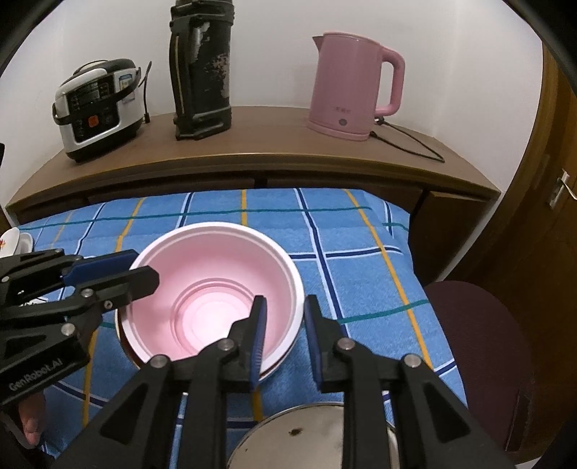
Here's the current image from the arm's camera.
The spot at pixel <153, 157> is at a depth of 11.5 inches.
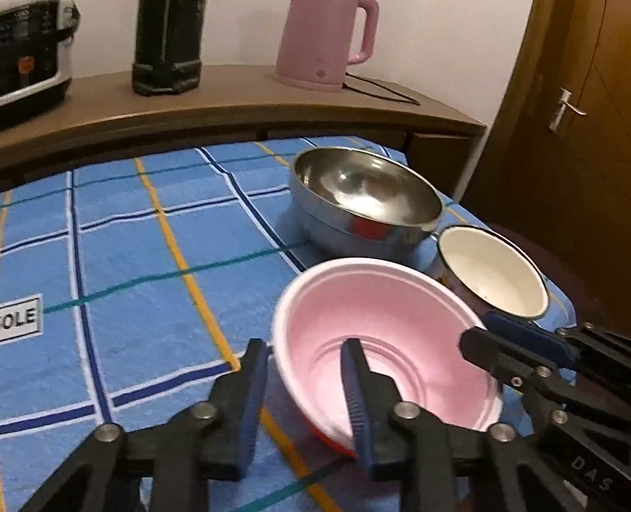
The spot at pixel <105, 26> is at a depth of 17.9 inches.
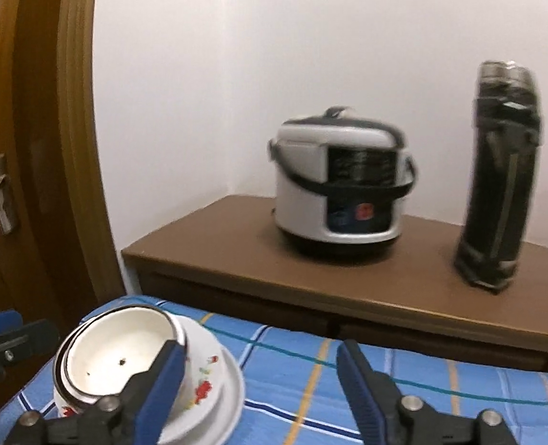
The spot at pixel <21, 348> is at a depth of 3.6 inches.
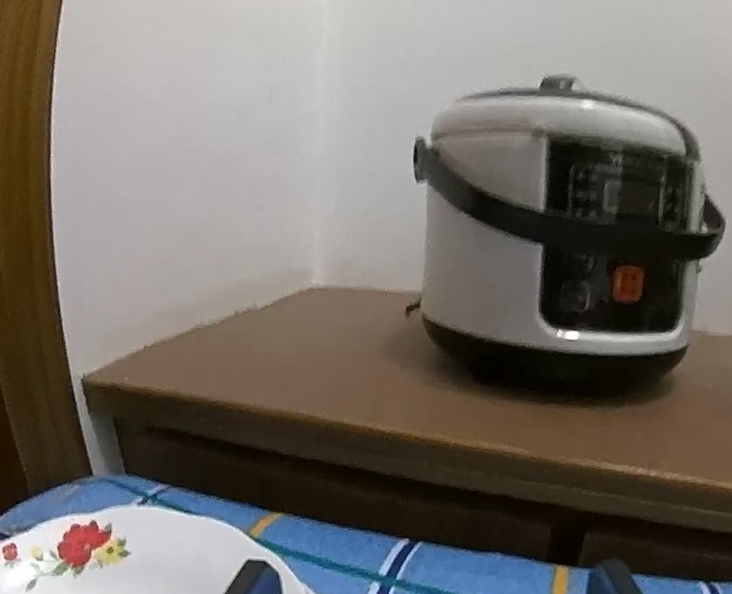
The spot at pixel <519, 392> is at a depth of 13.4 inches.
